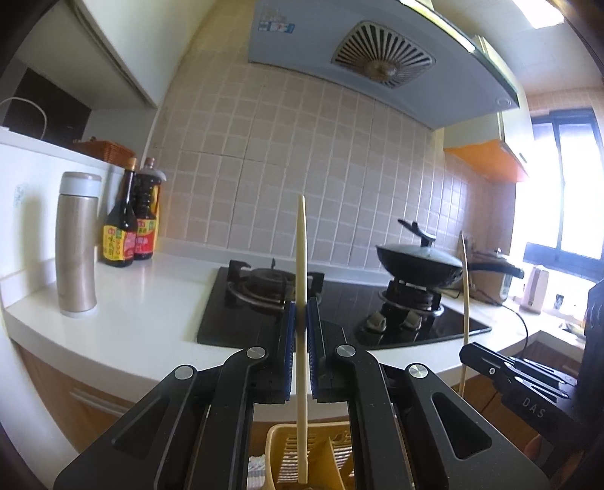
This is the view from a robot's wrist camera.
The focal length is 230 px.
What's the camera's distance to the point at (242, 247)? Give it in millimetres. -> 763 millimetres
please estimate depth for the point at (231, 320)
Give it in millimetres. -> 352 millimetres
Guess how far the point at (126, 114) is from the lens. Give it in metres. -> 0.538 metres
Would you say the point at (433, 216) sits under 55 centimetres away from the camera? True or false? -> false
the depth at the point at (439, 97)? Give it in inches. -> 25.3 inches
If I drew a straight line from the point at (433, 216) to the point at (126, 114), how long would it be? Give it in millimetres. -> 1347 millimetres
